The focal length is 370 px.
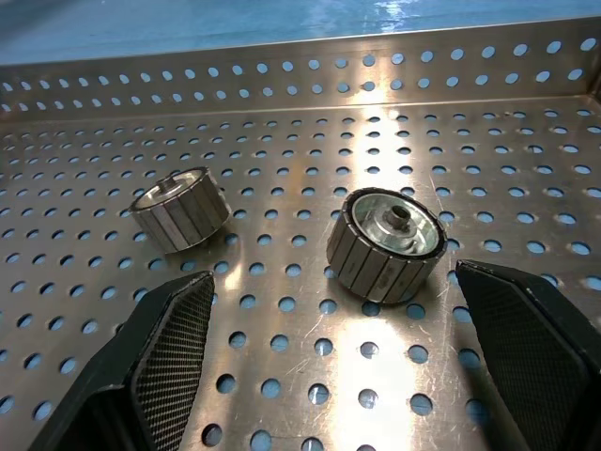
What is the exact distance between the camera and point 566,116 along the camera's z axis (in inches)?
7.59

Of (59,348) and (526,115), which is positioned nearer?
(59,348)

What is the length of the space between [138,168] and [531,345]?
20.0 cm

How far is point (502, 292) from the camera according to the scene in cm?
8.3

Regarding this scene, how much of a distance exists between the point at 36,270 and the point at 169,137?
10.5cm

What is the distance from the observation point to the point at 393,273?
0.119m

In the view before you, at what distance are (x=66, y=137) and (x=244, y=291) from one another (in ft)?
0.613

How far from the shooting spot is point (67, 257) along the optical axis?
6.48 inches

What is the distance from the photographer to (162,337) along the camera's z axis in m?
0.073

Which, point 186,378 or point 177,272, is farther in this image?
point 177,272

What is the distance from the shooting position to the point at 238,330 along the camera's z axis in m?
0.130

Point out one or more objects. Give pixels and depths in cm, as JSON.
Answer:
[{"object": "metal rollers", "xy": [387, 244], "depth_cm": 11.8}]

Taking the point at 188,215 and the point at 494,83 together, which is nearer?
the point at 188,215

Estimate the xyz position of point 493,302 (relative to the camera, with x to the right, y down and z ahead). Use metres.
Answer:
(0.046, 0.018, 0.088)

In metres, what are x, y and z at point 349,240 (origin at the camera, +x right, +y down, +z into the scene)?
(0.016, 0.004, 0.122)

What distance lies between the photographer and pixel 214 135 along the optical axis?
0.718 ft

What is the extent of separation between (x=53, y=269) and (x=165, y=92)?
0.132 meters

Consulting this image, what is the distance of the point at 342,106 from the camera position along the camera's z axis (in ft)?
0.734
